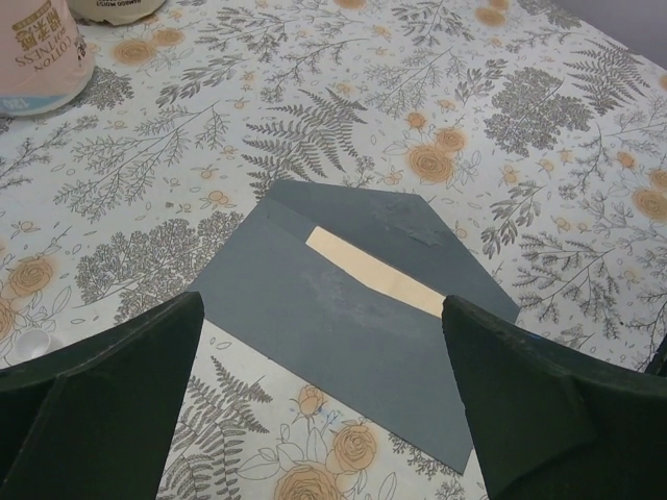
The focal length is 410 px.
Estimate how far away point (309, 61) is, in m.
0.431
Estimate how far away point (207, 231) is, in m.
0.316
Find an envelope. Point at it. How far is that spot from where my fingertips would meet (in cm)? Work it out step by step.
Where the fingertips would meet: at (321, 303), depth ≈ 14.9 cm
Envelope: at (329, 278), depth ≈ 30.6 cm
Forward = object depth − fingertip depth = 30.6 − 14.9 = 15.7 cm
Right of the fingertips ≈ 0.5 cm
Down from the fingertips ≈ 0.1 cm
Straight-line distance = √(forward² + right² + down²) = √(15.7² + 0.5² + 0.1²) = 15.7 cm
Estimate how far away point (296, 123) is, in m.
0.384
